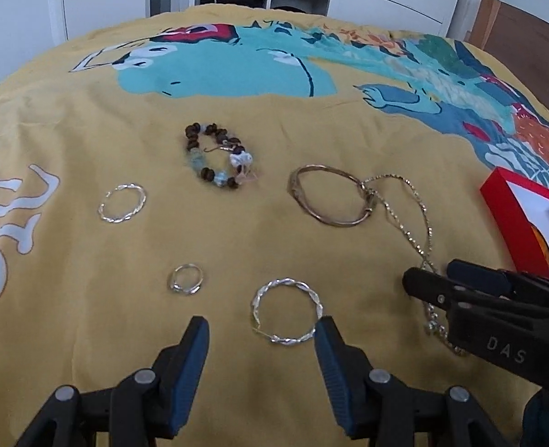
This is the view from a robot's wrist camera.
[INFO] the surface at column 146, row 89 depth: 29 cm
[INFO] the surface at column 360, row 359 distance from viewpoint: 8 cm
[INFO] camera-to-surface at column 441, row 358 distance: 14 cm
[INFO] viewer distance to the surface at column 243, row 193: 20 cm
[INFO] viewer distance to the surface at column 184, row 125: 24 cm
